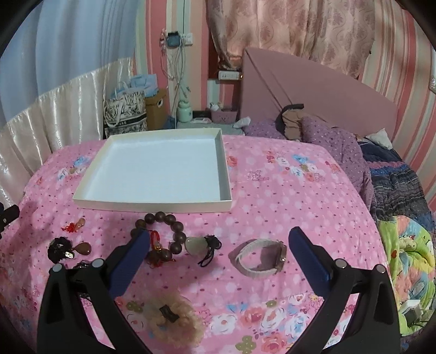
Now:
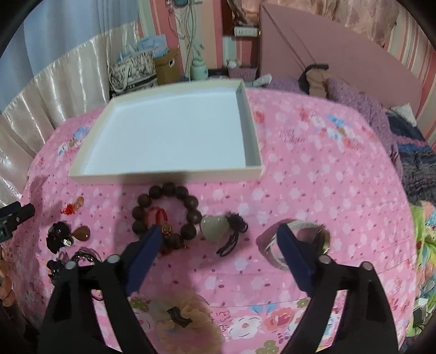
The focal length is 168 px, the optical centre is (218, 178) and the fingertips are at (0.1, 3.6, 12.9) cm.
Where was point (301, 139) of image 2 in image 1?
[266, 178]
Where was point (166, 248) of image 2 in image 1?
[158, 261]
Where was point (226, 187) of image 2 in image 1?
[205, 216]
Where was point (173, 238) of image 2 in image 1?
[164, 253]
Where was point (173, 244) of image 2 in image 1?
[164, 257]
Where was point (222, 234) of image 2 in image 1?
[201, 251]
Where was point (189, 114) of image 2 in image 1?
[175, 158]
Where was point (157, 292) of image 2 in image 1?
[150, 296]
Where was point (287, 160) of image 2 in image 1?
[254, 195]
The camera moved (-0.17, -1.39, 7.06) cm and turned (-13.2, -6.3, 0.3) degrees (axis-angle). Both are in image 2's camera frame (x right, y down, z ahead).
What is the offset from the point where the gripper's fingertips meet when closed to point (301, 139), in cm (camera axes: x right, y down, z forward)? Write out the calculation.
In image 1: (266, 178)
Lens distortion: too large to triangulate
Depth ≈ 25.7 cm
Right of the camera ≈ 14.2 cm
Down from the camera ≈ -6.7 cm
From the fingertips = (right, down, depth) - fingertips = (14.2, -6.7, 25.7) - (0.1, 3.6, 12.9) = (14.1, -10.3, 12.8) cm
Between the fingers? no
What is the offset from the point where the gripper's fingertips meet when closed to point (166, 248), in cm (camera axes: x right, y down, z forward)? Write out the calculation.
In image 1: (158, 261)
Lens distortion: too large to triangulate
Depth ≈ 18.2 cm
Right of the camera ≈ -6.1 cm
Down from the camera ≈ 8.3 cm
From the fingertips = (right, down, depth) - fingertips = (-6.1, 8.3, 18.2) - (0.1, 3.6, 12.9) = (-6.2, 4.7, 5.3) cm
Between the fingers? no
